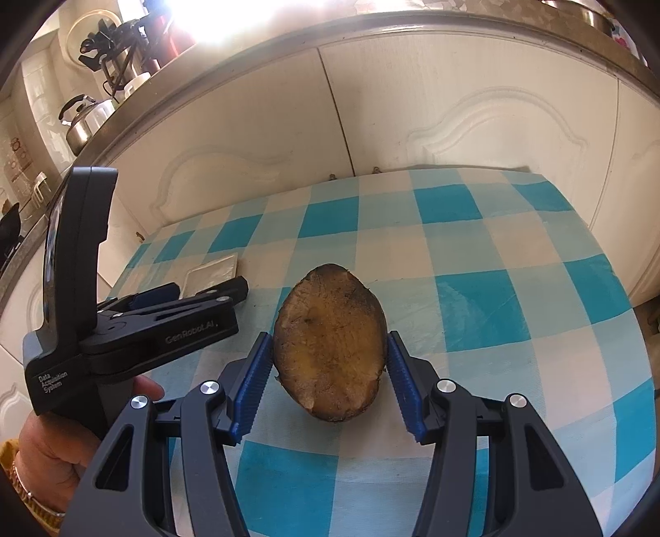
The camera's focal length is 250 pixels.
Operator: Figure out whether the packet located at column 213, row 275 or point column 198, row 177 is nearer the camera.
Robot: the packet located at column 213, row 275
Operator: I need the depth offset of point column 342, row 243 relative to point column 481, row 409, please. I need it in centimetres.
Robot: 14 cm
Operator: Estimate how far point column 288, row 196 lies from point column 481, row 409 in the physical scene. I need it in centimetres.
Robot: 28 cm
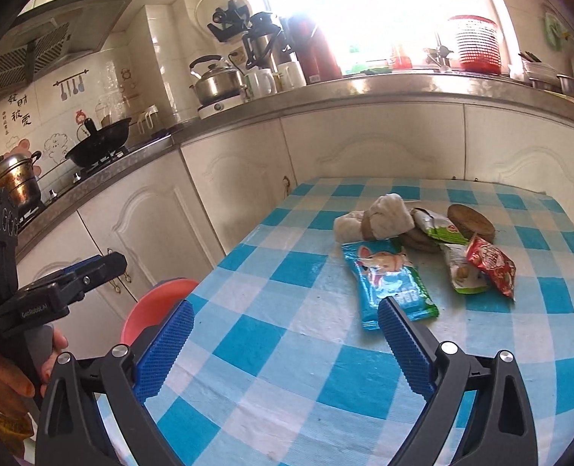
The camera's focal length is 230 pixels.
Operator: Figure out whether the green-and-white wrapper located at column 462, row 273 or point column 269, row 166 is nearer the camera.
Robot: the green-and-white wrapper located at column 462, row 273
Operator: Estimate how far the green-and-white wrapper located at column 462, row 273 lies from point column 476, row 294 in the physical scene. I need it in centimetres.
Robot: 3 cm
